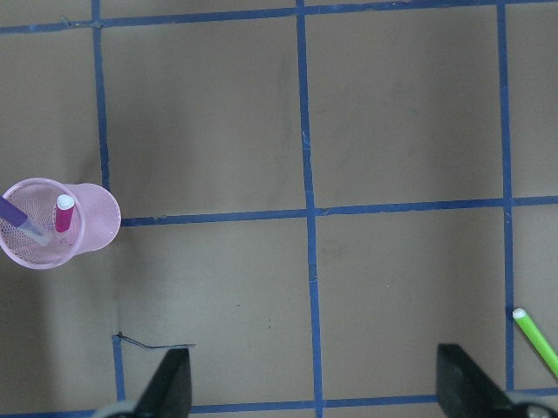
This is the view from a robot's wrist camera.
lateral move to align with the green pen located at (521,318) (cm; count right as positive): +27.6
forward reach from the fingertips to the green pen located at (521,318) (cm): 31.6
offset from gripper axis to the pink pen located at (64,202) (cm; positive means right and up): [-21.6, +3.9]
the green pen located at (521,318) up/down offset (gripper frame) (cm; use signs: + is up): -10.9
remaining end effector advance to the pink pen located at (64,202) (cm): 22.6
